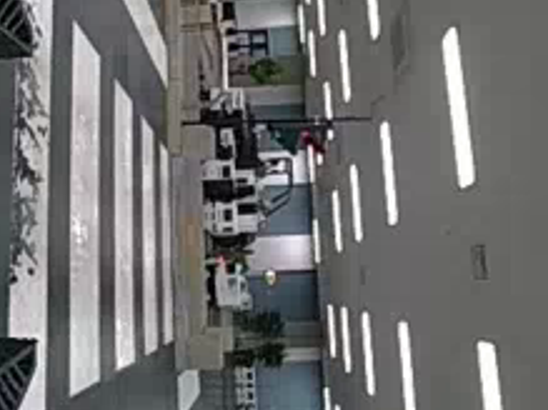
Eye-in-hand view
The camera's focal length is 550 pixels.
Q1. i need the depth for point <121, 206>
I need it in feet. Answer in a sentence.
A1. Point <121, 206> appears at a camera distance of 13.7 feet.

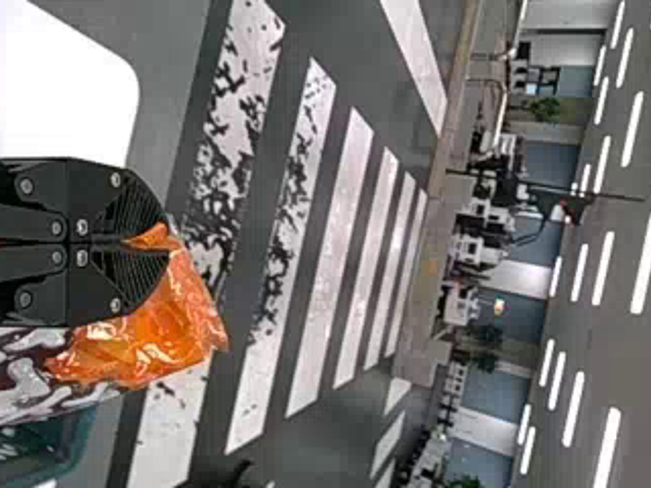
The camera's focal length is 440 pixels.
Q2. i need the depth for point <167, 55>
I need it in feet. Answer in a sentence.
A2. Point <167, 55> appears at a camera distance of 4.9 feet.

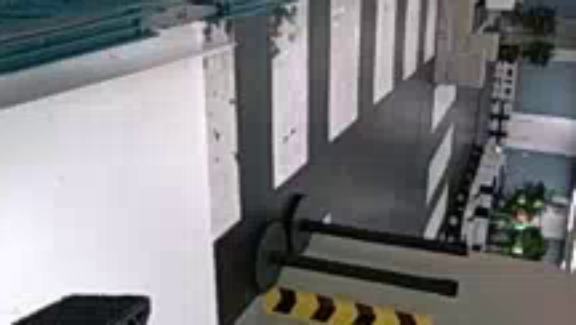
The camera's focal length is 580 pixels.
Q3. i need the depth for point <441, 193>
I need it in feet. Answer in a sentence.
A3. Point <441, 193> appears at a camera distance of 26.7 feet.

